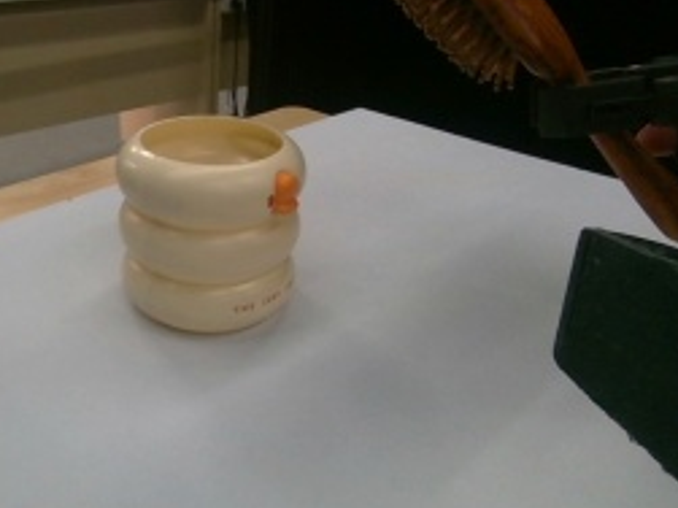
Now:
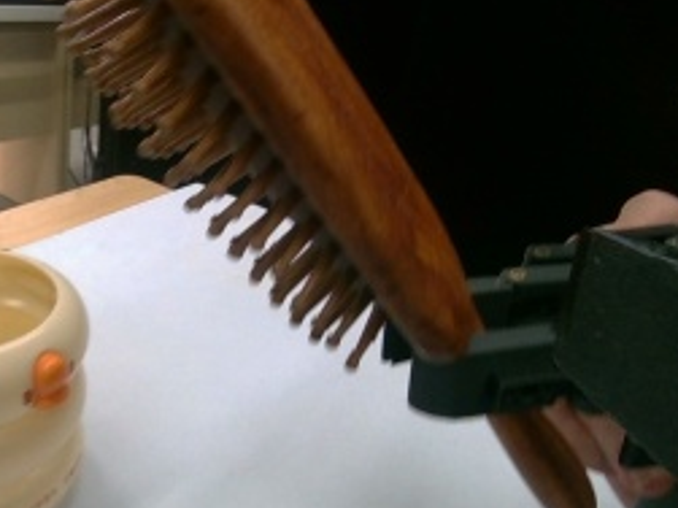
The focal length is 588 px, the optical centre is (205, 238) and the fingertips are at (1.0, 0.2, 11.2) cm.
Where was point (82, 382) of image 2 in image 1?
[298, 218]
